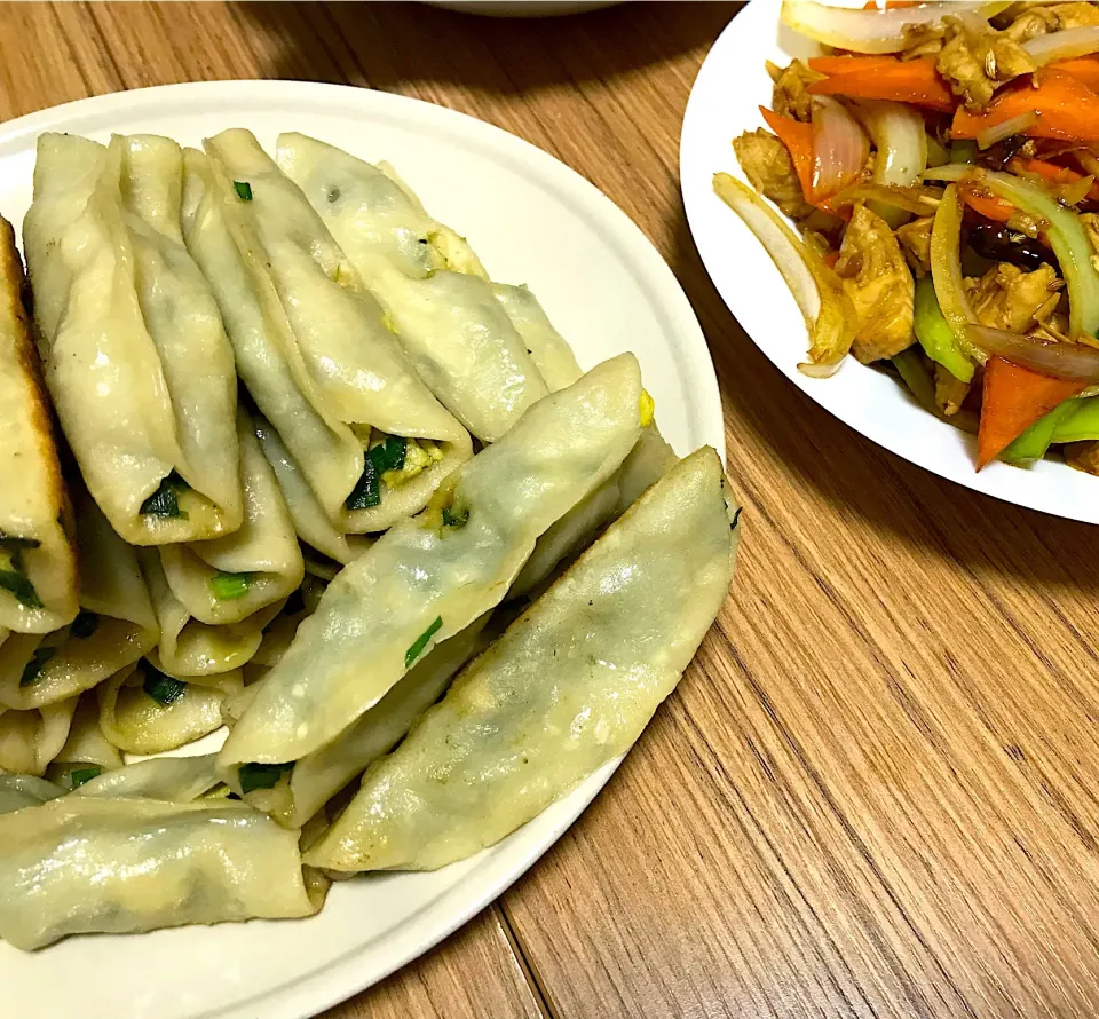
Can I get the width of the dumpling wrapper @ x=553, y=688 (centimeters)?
3.2
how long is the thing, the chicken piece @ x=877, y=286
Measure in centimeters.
3.5
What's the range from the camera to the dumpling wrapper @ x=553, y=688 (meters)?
0.250
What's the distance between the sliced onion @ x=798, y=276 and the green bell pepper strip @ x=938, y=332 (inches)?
1.3
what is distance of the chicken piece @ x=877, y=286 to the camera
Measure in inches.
11.6
